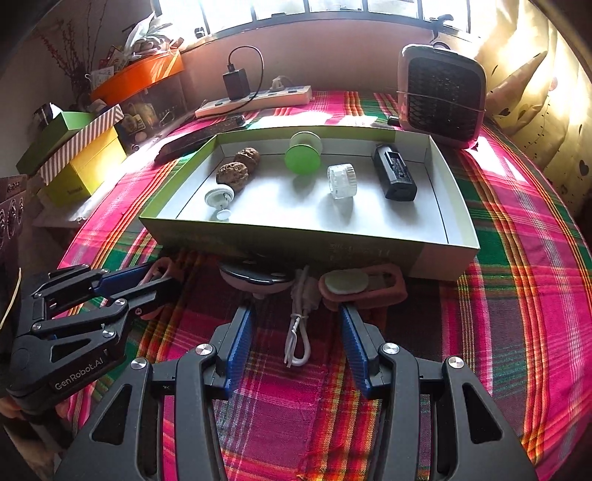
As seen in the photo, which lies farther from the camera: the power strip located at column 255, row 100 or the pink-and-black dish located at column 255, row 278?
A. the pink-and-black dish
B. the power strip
B. the power strip
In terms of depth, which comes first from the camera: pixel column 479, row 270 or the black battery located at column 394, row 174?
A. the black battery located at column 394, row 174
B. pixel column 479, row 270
B. pixel column 479, row 270
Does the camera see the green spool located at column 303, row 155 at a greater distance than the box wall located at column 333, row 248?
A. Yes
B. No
A. Yes
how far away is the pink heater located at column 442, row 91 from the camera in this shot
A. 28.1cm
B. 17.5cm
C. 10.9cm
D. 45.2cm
B. 17.5cm
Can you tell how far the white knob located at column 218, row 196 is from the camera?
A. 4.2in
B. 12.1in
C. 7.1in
C. 7.1in
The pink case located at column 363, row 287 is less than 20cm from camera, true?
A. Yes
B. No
A. Yes
